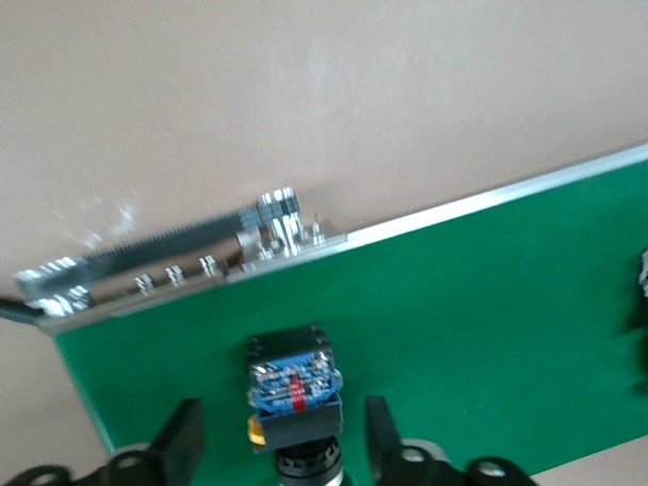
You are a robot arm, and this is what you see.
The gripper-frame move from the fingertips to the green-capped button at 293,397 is 0.4 cm to the right, 0.8 cm up and 0.1 cm forward.
